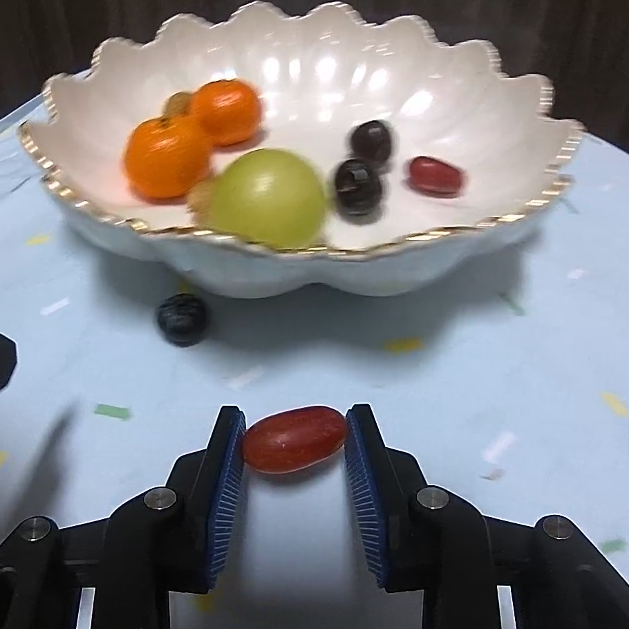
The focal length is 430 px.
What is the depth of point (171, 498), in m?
0.075
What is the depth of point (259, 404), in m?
0.150
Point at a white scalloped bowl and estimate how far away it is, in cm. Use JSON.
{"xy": [426, 273], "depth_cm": 13.1}
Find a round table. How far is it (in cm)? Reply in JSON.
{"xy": [598, 383], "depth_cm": 14.8}
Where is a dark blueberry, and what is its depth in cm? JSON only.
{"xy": [183, 318], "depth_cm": 16.0}
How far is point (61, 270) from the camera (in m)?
0.187
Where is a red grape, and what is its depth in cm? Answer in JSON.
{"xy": [294, 440], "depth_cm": 11.1}
